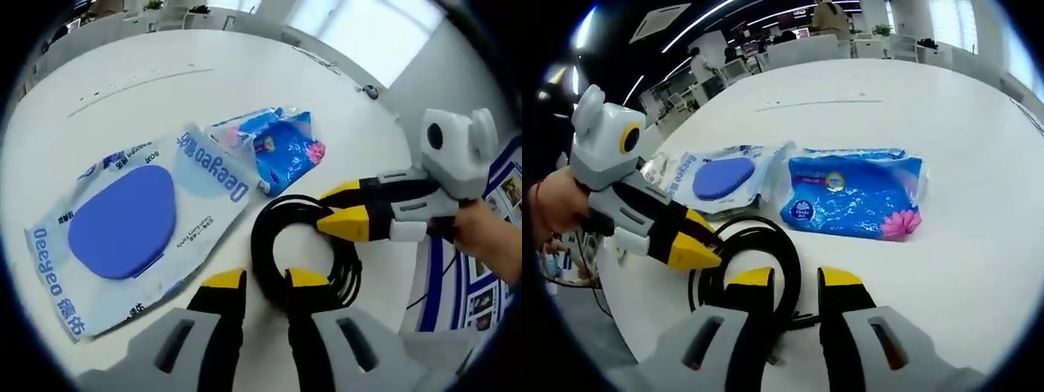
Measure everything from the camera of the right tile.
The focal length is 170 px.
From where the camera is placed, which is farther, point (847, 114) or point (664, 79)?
point (664, 79)

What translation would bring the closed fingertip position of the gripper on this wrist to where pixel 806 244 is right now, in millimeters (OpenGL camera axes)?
(2, 8, -19)

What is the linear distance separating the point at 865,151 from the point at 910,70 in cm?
59.9

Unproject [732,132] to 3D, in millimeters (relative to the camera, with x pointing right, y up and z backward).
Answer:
(-127, 124, -339)

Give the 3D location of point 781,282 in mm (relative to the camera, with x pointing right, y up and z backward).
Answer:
(-9, -77, -128)

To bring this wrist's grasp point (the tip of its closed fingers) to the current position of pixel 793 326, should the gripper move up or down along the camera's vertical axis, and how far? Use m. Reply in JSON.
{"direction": "down", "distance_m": 0.046}

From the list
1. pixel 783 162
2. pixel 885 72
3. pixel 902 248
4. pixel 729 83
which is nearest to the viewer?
pixel 902 248

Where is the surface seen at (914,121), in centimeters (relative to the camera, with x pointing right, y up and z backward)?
(20.3, 11.5, -21.4)

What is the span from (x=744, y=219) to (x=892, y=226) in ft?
0.467

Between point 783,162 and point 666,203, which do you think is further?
point 783,162

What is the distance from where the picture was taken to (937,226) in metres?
0.115

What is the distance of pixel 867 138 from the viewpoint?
0.215 m

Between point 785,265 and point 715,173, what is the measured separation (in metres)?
0.174

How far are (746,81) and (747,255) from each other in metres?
0.929

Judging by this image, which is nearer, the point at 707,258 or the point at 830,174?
the point at 707,258

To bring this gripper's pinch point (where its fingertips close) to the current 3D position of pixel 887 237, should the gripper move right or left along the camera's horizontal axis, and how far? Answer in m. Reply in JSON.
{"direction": "right", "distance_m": 0.070}

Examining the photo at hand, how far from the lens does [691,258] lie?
4.43 inches

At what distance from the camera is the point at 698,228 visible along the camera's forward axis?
0.502 feet

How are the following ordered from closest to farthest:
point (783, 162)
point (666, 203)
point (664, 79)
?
point (666, 203) → point (783, 162) → point (664, 79)

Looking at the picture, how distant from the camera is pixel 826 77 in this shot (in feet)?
1.490

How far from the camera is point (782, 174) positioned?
180 mm

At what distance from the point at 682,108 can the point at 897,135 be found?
483.4 cm

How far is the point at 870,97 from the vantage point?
0.294 m

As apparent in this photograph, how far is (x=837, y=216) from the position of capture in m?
0.150

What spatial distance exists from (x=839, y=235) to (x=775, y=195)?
0.077 metres

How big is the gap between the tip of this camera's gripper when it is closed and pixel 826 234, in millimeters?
32

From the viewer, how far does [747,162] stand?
229mm
